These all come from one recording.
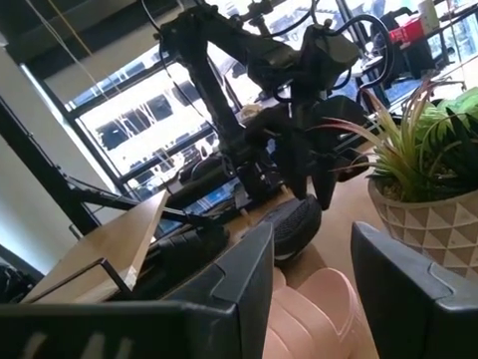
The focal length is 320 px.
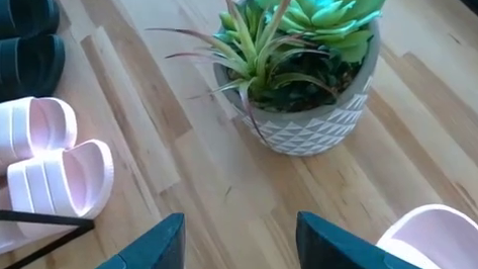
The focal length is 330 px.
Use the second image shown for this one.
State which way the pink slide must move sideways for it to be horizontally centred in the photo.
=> Left.
